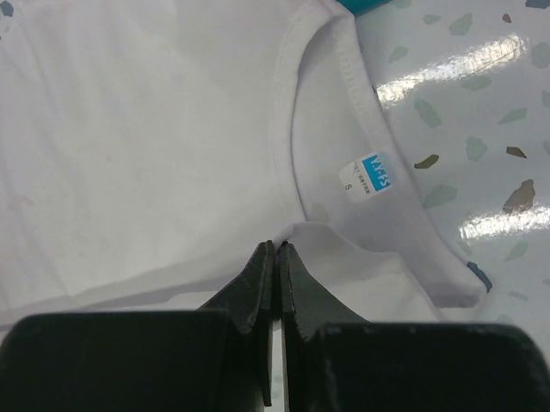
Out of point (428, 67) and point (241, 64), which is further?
point (241, 64)

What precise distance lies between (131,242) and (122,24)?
174 millimetres

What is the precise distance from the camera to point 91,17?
27.1cm

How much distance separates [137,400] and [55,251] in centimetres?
39.0

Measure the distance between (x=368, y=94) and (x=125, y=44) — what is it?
183mm

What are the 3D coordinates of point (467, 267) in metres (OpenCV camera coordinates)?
(0.118, 0.038, 0.215)

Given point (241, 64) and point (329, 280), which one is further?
point (241, 64)

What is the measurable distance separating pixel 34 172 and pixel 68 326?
0.372m

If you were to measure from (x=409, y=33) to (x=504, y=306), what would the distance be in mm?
170

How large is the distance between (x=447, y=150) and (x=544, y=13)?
0.077 meters

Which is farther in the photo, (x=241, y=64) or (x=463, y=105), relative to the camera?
(x=241, y=64)

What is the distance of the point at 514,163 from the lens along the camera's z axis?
0.631 ft

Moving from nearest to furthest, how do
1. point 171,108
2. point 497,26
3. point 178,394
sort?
point 178,394
point 497,26
point 171,108

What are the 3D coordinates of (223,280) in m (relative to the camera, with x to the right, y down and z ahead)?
(-0.042, 0.061, 0.293)

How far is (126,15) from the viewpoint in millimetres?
259

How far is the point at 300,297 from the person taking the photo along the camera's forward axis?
0.088 meters

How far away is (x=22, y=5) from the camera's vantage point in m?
0.293

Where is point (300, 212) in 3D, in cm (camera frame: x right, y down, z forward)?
(1.7, 0.4, 24.8)

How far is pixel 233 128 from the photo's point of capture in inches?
9.86

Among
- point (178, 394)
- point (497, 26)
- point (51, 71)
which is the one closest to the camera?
point (178, 394)

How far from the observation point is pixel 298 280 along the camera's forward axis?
10.1 centimetres

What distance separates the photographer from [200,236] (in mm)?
284

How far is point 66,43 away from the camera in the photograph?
0.937ft
